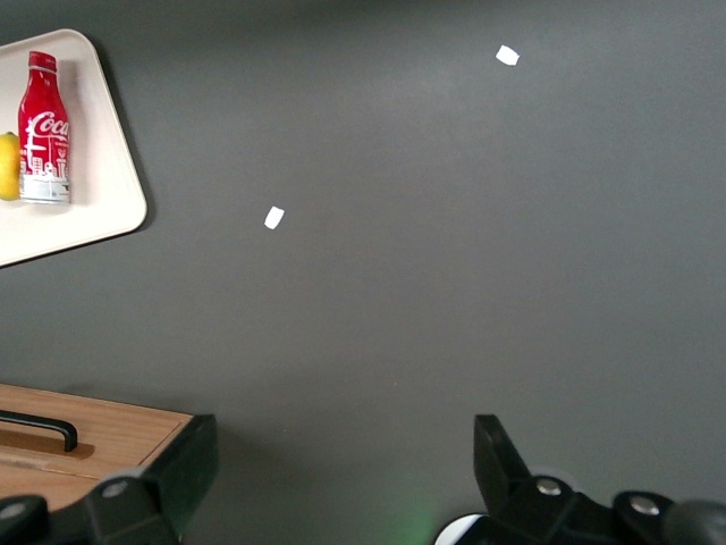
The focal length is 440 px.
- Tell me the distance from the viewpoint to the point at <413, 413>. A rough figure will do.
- roughly 63 cm
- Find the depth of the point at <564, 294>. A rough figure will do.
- roughly 60 cm
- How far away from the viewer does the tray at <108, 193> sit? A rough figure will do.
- roughly 60 cm
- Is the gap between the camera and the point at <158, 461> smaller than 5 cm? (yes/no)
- no
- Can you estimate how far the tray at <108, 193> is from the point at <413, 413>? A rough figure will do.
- roughly 53 cm
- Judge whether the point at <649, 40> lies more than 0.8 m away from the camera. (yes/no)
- no
